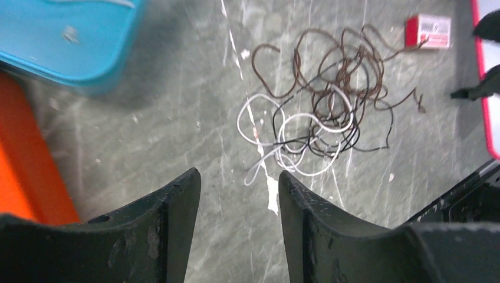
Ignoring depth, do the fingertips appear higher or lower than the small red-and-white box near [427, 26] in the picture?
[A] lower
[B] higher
A
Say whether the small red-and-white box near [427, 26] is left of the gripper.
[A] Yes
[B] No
B
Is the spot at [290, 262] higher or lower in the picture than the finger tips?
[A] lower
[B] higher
A
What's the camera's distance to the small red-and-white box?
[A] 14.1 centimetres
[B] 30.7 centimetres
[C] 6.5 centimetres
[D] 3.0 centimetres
B
